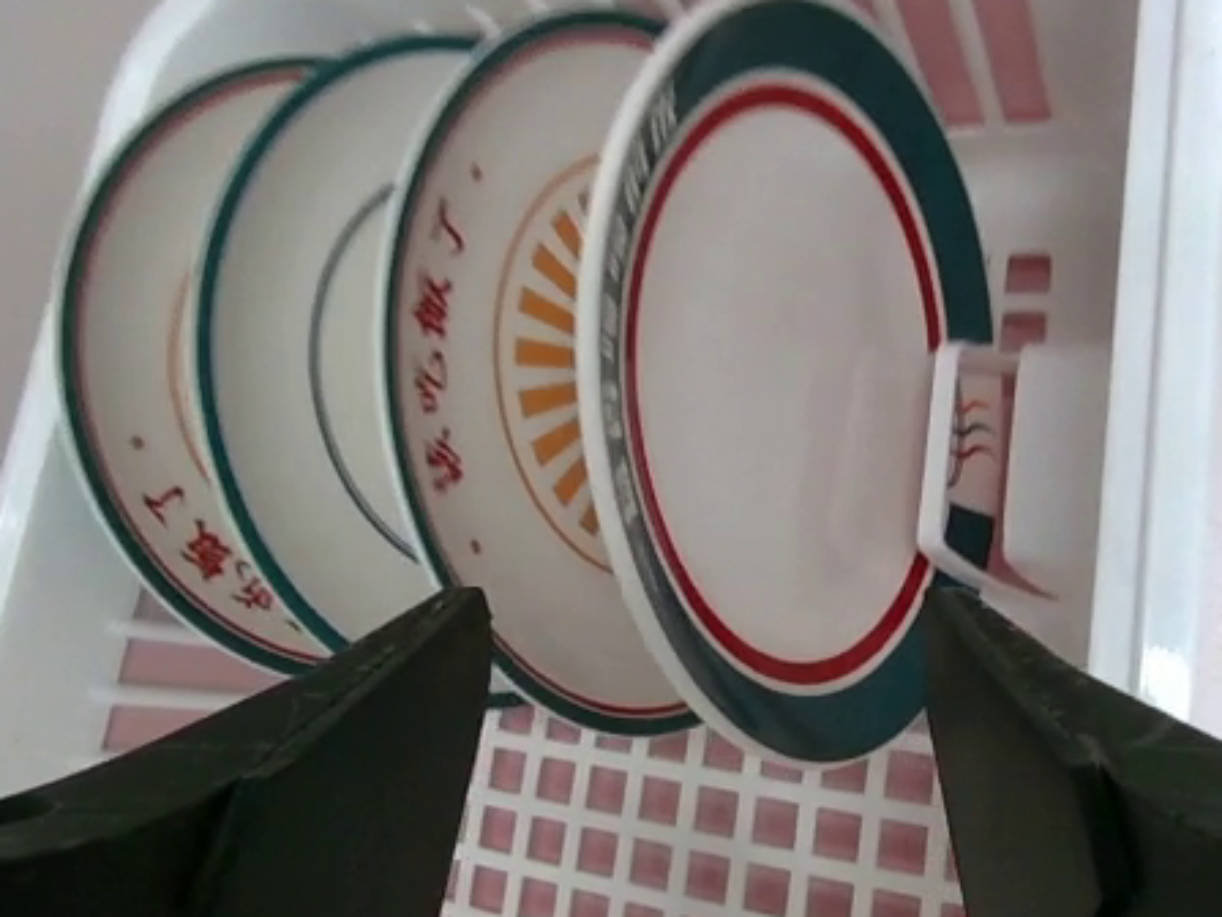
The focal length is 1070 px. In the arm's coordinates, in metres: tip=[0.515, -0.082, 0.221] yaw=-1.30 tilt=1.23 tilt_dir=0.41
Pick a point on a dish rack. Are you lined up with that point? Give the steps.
Dish rack: at (1174, 233)
Going straight down, the gripper lands at: (955, 728)
Error right in the picture ≈ 0.070 m
Error up in the picture ≈ 0.071 m
Picture right, in the arm's axes = (cos(yaw), sin(yaw)) = (cos(-1.30), sin(-1.30)) = (0.267, -0.964)
Picture up, in the arm's axes = (-sin(yaw), cos(yaw)) = (0.964, 0.267)
Move = error right × picture right + error up × picture up = 0.070 × (0.267, -0.964) + 0.071 × (0.964, 0.267) = (0.087, -0.049) m
Target = tip + move = (0.515, -0.082) + (0.087, -0.049) = (0.602, -0.131) m
Distance to move = √(0.087² + (-0.049)²) = 0.100 m
Lined up (within 0.02 m)? 0.100 ≥ 0.02, so no
